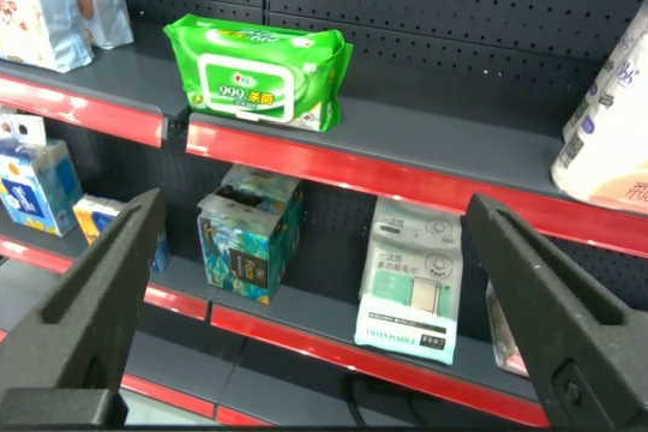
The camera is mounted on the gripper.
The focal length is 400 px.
What's the overall length of the green wipes pack? [cm] A rough figure will do. Don't use digits.
nineteen centimetres
What's the green wipes pack's width? [cm] A rough figure will do. Don't use digits.
eleven centimetres
what is distance of the green wipes pack to the camera
[cm] A rough figure will do. Don't use digits.
forty-two centimetres
